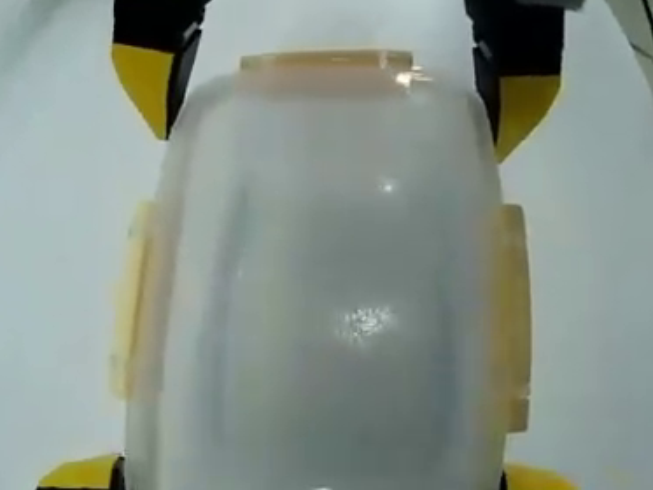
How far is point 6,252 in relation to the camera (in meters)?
0.202

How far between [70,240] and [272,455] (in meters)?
0.181

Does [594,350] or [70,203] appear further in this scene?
[70,203]

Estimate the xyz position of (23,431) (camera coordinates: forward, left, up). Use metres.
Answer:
(0.158, 0.199, -0.114)

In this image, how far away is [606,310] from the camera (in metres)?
0.152

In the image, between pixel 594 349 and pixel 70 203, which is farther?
pixel 70 203

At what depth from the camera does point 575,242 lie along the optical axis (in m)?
0.165

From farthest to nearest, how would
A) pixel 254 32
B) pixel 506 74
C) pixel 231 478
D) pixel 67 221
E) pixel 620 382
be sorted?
pixel 254 32 > pixel 67 221 > pixel 620 382 > pixel 231 478 > pixel 506 74

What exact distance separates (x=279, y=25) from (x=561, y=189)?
0.699 feet

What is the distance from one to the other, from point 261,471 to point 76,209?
197 mm

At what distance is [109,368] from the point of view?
0.166 metres

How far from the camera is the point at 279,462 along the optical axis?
11.9cm

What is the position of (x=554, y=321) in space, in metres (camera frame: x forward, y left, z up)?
(0.153, -0.111, -0.033)

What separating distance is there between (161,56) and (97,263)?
0.480 feet

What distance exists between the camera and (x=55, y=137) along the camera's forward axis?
9.05 inches

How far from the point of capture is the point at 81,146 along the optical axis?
0.723 ft

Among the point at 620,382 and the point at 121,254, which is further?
the point at 121,254

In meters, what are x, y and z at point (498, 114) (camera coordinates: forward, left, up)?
(0.101, -0.053, 0.042)

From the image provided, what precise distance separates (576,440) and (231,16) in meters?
0.354

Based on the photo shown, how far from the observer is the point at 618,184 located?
0.173 m

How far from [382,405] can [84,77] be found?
0.334 meters

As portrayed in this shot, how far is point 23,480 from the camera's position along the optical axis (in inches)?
5.76

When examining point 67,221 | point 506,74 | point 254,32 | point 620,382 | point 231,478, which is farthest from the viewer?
point 254,32
